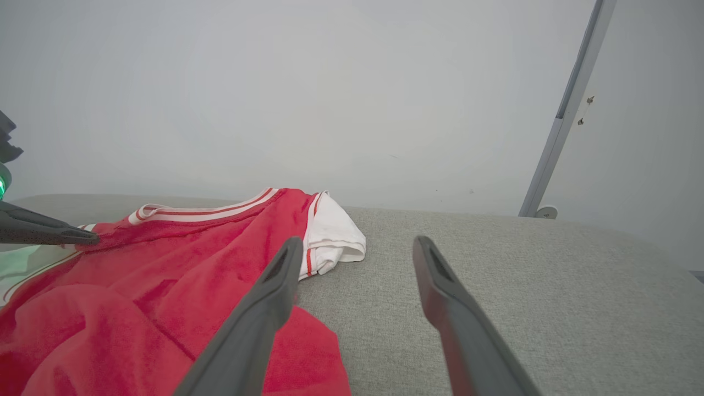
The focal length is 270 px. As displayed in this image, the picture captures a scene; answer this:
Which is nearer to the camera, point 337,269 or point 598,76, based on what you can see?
point 337,269

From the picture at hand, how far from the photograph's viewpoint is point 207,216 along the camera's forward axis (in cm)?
33.8

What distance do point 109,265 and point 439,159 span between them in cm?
48.2

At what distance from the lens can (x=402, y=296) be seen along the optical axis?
251mm

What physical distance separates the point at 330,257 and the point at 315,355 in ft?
0.30

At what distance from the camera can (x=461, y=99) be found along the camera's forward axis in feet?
1.42

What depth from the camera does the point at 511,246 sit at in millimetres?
312

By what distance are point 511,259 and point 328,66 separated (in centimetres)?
37.0

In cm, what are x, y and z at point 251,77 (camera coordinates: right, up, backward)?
(-16.2, 19.7, -44.4)

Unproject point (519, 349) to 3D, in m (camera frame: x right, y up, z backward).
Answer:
(0.133, -0.119, -0.208)

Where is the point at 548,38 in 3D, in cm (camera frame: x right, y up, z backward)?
(28.7, 23.0, -37.9)

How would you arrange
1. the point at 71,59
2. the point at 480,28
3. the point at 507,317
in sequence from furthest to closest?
the point at 71,59 > the point at 480,28 > the point at 507,317

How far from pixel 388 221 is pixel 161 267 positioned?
0.26 m

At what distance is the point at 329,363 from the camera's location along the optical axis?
0.617 feet

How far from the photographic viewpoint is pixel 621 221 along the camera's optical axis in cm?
57.1

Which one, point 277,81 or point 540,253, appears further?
point 277,81

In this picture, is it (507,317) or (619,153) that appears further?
(619,153)

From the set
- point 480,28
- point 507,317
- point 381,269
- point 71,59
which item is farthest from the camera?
point 71,59

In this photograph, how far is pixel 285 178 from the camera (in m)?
0.53

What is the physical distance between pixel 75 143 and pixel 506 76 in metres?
0.83

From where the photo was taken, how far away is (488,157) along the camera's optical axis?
0.47 meters

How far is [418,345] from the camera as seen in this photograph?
0.695 feet

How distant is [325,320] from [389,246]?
114mm
